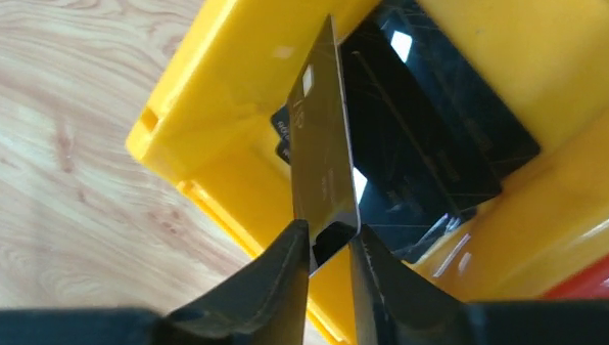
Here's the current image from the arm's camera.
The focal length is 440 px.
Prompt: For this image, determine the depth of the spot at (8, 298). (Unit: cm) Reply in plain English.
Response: The range from the camera to the spot at (8, 298) is 37.4 centimetres.

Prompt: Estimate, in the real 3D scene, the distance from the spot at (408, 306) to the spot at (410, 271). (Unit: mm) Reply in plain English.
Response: In the real scene, the spot at (408, 306) and the spot at (410, 271) are separated by 19 millimetres, point to point.

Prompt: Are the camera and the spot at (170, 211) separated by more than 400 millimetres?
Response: Nope.

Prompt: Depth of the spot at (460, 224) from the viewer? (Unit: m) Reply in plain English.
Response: Along the camera's viewing axis, the spot at (460, 224) is 0.183 metres out.

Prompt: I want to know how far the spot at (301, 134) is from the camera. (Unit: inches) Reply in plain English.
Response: From the viewpoint of this photo, the spot at (301, 134) is 6.7 inches away.

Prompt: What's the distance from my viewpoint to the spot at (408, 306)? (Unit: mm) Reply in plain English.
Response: The z-distance from the camera to the spot at (408, 306) is 78 millimetres.

